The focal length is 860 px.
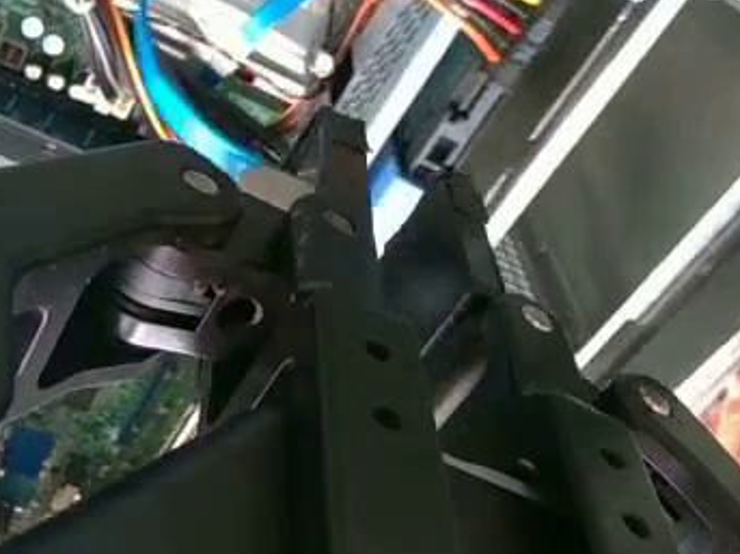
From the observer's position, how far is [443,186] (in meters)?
0.150

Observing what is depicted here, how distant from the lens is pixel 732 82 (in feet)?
0.817

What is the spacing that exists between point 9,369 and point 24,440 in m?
0.402

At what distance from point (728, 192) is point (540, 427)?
134 mm

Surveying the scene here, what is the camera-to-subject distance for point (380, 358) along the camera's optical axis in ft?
0.302

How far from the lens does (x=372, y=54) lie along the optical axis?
247 millimetres

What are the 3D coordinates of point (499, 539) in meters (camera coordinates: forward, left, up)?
(0.085, -0.012, -0.025)

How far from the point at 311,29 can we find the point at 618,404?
24.6 centimetres

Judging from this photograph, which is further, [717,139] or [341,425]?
[717,139]

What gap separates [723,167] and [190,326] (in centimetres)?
18.4

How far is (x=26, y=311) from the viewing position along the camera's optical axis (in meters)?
0.083

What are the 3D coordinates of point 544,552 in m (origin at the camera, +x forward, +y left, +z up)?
(0.086, -0.017, -0.027)

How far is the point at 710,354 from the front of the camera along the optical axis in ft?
0.742

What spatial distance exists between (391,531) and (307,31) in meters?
0.287

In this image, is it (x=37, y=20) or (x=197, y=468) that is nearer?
(x=197, y=468)

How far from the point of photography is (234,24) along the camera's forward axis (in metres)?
0.275

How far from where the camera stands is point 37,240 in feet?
0.277

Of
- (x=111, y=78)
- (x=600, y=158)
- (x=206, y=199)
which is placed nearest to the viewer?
(x=206, y=199)

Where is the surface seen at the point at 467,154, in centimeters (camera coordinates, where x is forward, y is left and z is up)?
(21.1, -2.4, 3.0)

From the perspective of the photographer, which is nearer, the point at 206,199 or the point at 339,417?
the point at 339,417

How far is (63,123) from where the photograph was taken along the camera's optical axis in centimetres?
32.0

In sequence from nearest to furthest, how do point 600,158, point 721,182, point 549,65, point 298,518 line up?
1. point 298,518
2. point 549,65
3. point 721,182
4. point 600,158

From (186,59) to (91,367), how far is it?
21.2 centimetres
